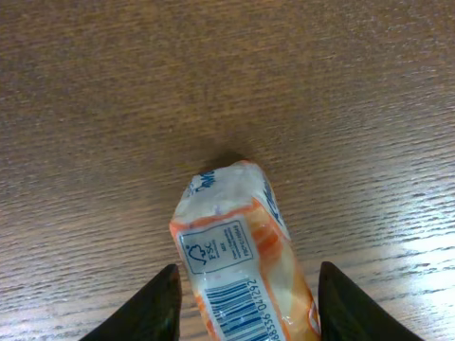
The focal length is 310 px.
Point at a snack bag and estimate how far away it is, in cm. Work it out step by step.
Pixel: (227, 226)
Edges: (192, 282), (290, 245)
Size in the image = sqrt((290 - 192)^2 + (282 - 245)^2) = 105 px
True size: about 2.8 cm
Depth = focal length * true size / size in the image = 310 * 2.8 / 105 = 8.3 cm
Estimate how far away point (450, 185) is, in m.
0.133
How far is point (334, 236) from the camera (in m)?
0.134
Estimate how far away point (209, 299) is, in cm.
7.8
